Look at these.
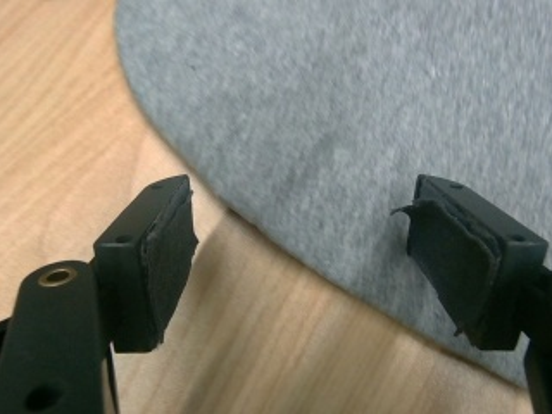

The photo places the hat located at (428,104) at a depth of 5 in.
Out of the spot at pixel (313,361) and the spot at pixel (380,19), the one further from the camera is the spot at pixel (380,19).
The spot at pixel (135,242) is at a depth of 3 in.
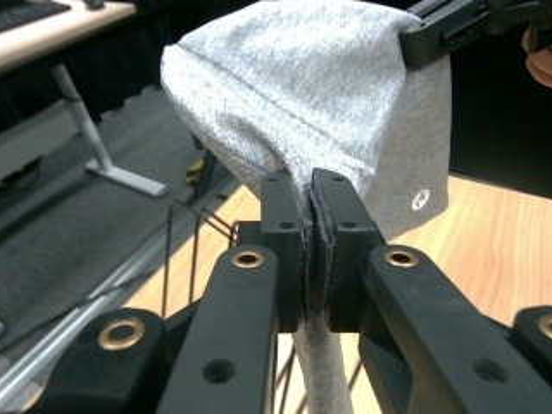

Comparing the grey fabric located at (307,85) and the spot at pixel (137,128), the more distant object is the spot at pixel (137,128).
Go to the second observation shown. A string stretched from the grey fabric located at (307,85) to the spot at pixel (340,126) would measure 1 in.
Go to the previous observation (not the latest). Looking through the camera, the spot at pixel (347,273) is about 4 in away.
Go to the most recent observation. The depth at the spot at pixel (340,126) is 7 in.
